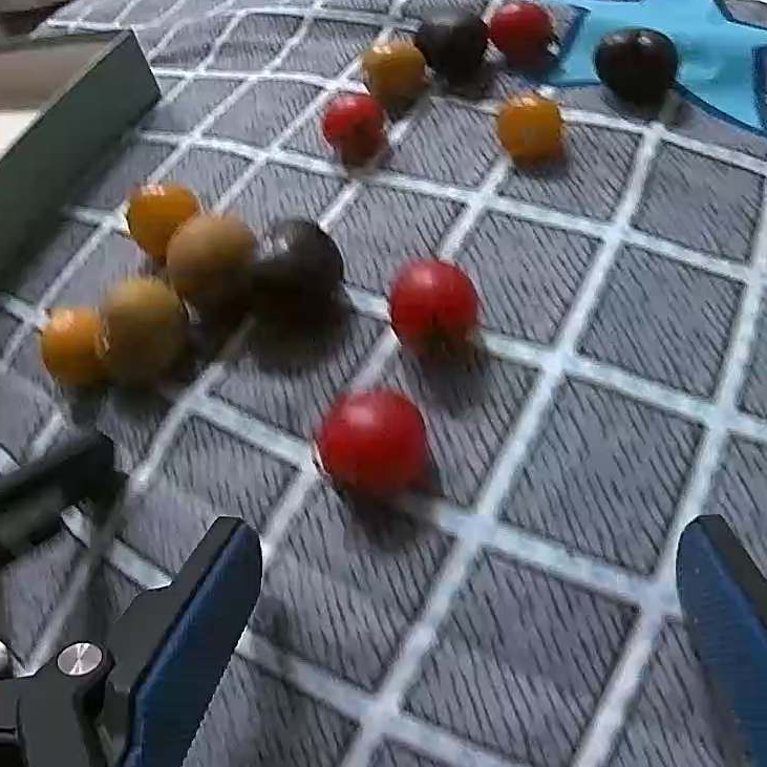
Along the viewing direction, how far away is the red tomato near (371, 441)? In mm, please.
123 mm
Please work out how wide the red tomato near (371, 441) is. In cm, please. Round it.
2 cm
